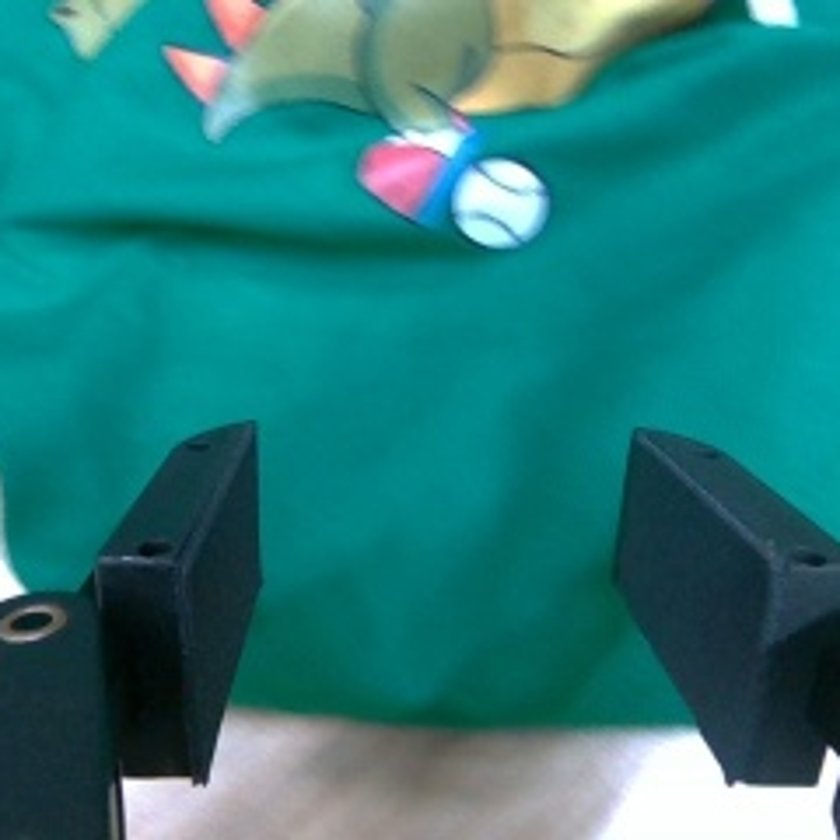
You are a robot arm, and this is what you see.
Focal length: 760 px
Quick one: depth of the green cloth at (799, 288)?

128mm

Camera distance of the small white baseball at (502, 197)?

154mm

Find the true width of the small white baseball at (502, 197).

19mm

